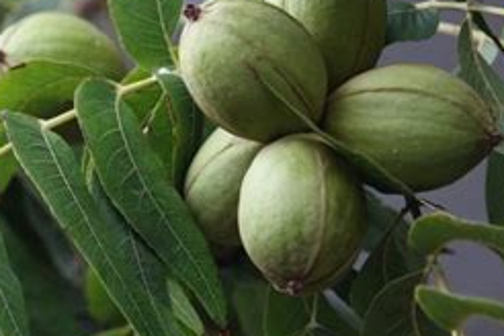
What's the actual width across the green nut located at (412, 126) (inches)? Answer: It measures about 1.2 inches.
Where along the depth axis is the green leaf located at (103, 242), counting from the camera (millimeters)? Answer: Around 592 millimeters.
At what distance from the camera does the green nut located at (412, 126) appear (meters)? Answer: Somewhere near 0.588 meters.
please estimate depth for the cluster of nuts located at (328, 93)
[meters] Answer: Around 0.611 meters.
